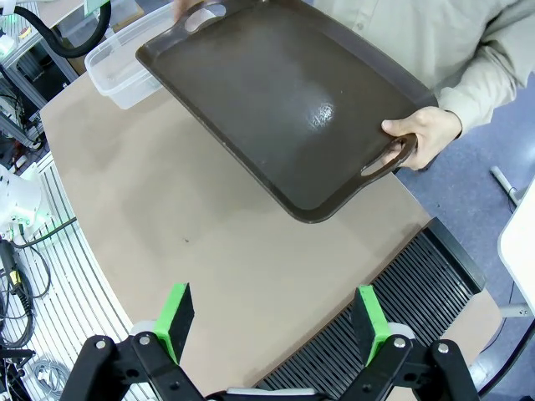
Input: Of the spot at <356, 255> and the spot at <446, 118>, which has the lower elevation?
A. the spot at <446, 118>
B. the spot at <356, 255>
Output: B. the spot at <356, 255>
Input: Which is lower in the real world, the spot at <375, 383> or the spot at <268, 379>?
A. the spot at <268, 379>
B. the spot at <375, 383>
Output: A. the spot at <268, 379>
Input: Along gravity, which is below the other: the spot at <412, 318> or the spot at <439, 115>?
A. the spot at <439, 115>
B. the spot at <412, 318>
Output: B. the spot at <412, 318>
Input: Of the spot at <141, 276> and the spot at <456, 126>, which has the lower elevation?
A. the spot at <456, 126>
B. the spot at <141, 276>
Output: B. the spot at <141, 276>
